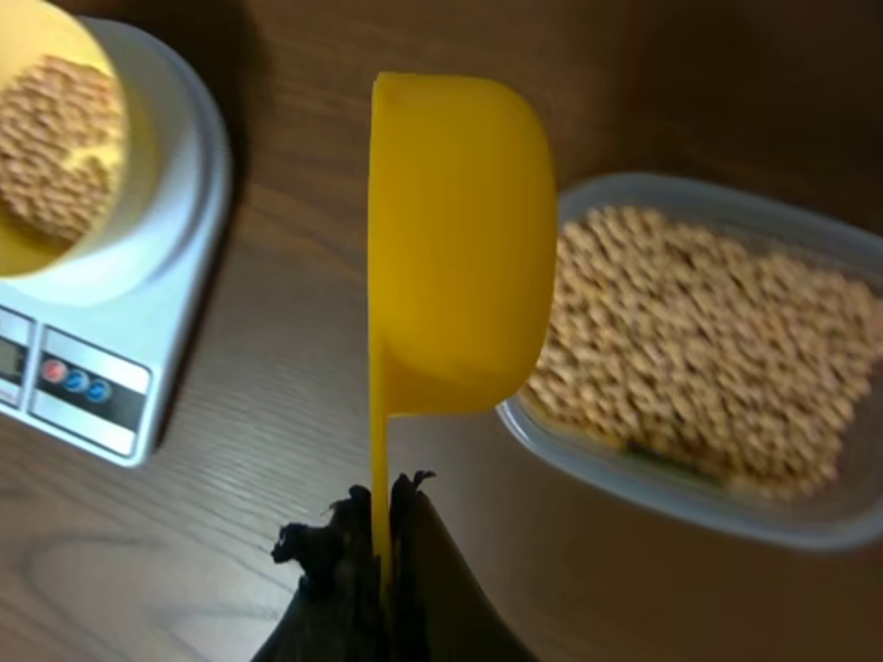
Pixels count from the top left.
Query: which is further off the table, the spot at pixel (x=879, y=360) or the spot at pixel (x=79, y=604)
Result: the spot at pixel (x=879, y=360)
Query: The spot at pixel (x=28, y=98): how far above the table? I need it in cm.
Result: 4.7 centimetres
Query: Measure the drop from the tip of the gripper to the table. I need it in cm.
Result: 21.8 centimetres
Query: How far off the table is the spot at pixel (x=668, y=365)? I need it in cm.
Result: 4.9 centimetres
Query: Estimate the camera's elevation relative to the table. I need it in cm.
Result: 30.9 centimetres
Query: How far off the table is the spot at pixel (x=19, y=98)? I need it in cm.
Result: 4.8 centimetres
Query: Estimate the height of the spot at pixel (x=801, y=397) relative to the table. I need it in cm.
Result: 3.9 centimetres
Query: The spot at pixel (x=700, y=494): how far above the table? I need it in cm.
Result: 6.4 centimetres
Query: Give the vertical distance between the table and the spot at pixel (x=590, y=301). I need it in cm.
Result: 6.1 centimetres
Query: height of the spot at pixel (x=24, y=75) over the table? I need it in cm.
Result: 4.9 centimetres
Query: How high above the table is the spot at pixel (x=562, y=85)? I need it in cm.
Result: 0.0 centimetres
